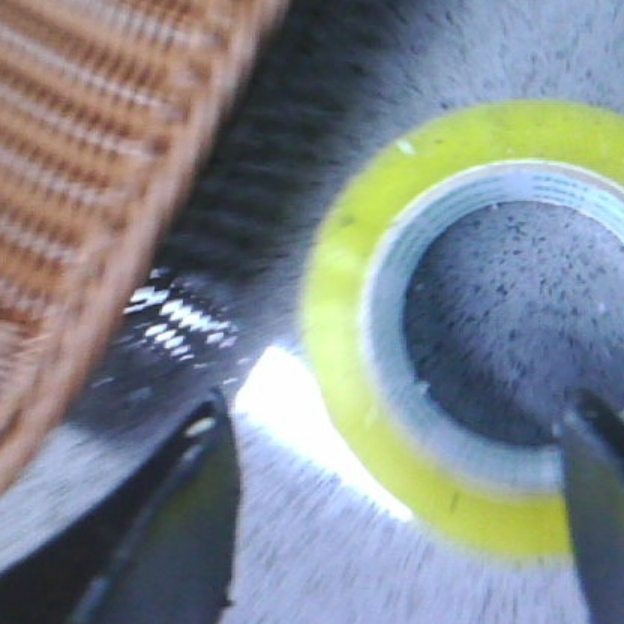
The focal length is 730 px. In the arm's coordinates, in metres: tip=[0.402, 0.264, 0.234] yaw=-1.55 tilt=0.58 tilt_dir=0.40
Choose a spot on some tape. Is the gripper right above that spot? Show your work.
Tape: pixel (587, 159)
Going straight down, the gripper lands at: (477, 411)
Offset right in the image ≈ 0.036 m
Offset up in the image ≈ 0.061 m
Image right, in the arm's axes = (cos(yaw), sin(yaw)) = (cos(-1.55), sin(-1.55)) = (0.021, -1.000)
Image up, in the arm's axes = (-sin(yaw), cos(yaw)) = (1.000, 0.021)
Move = offset right × image right + offset up × image up = 0.036 × (0.021, -1.000) + 0.061 × (1.000, 0.021) = (0.062, -0.035) m
Target = tip + move = (0.402, 0.264) + (0.062, -0.035) = (0.464, 0.229) m
Length of the move = √(0.062² + (-0.035)²) = 0.071 m
Lined up (within 0.02 m)? 0.071 ≥ 0.02, so no
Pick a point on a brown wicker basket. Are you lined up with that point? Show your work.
Brown wicker basket: pixel (80, 39)
Going straight down, the gripper lands at: (477, 411)
Offset right in the image ≈ -0.121 m
Offset up in the image ≈ 0.126 m
Image right, in the arm's axes = (cos(yaw), sin(yaw)) = (cos(-1.55), sin(-1.55)) = (0.021, -1.000)
Image up, in the arm's axes = (-sin(yaw), cos(yaw)) = (1.000, 0.021)
Move = offset right × image right + offset up × image up = -0.121 × (0.021, -1.000) + 0.126 × (1.000, 0.021) = (0.123, 0.124) m
Target = tip + move = (0.402, 0.264) + (0.123, 0.124) = (0.525, 0.388) m
Length of the move = √(0.123² + 0.124²) = 0.175 m
Lined up (within 0.02 m)? 0.175 ≥ 0.02, so no
